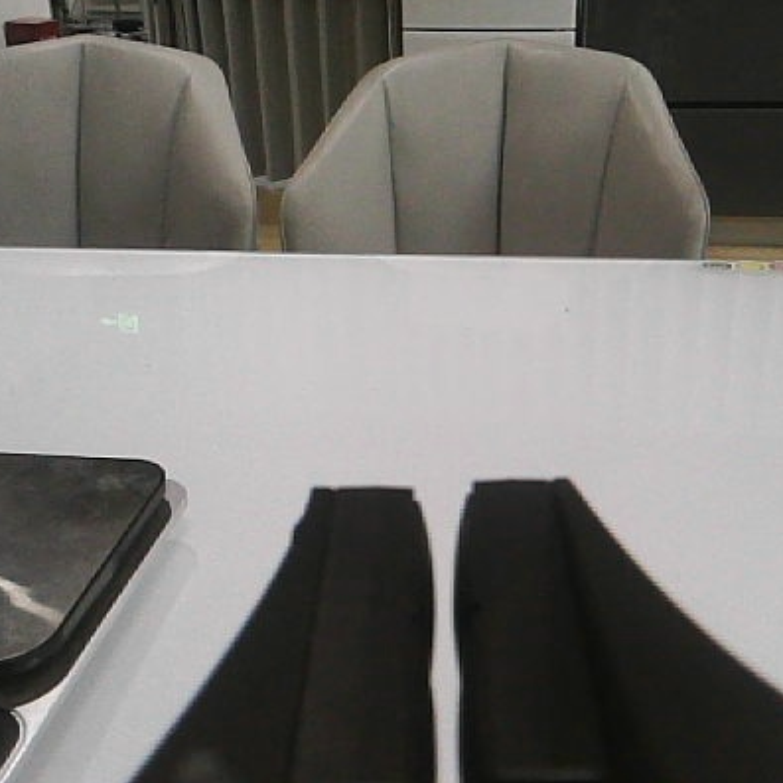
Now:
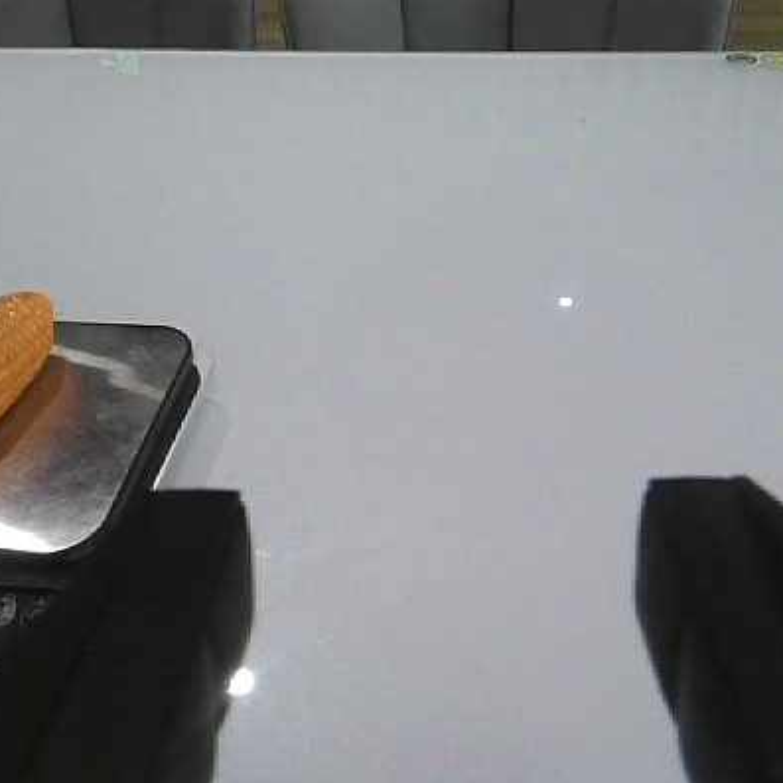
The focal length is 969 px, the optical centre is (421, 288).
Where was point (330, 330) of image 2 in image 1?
[310, 480]
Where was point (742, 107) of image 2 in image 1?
[721, 303]
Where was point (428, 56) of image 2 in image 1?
[419, 258]
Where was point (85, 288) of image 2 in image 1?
[61, 441]
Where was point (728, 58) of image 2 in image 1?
[705, 264]
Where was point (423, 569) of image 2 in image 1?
hidden
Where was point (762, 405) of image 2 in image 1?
[759, 555]
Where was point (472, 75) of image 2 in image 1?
[460, 273]
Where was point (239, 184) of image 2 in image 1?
[227, 355]
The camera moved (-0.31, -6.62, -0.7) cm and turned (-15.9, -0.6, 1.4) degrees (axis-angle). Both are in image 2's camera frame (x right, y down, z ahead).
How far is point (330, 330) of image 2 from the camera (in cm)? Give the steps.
Same point in image 1: (310, 480)
Lens distortion: small
Corrected for the turn = (310, 480) rotated by (15.9, 0.6, -1.4) degrees = (323, 211)
Shift in y = 211 − 330 = -119 px
Pixels from centre = 211 − 288 = -77 px
Depth = (focal length × move down − pixels from centre × move ahead) / shift = (969 × (-6.62) − (-77) × (-0.7)) / (-119) = (-6414.78 − 53.9) / (-119) = -6468.68 / (-119) = 54.4 cm
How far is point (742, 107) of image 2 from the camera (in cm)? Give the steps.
Same point in image 1: (721, 303)
Lens distortion: small
Corrected for the turn = (721, 303) rotated by (15.9, 0.6, -1.4) degrees = (740, 20)
Shift in y = 20 − 107 = -87 px
Pixels from centre = 20 − 288 = -268 px
Depth = (focal length × move down − pixels from centre × move ahead) / shift = (969 × (-6.62) − (-268) × (-0.7)) / (-87) = (-6414.78 − 187.6) / (-87) = -6602.38 / (-87) = 75.9 cm
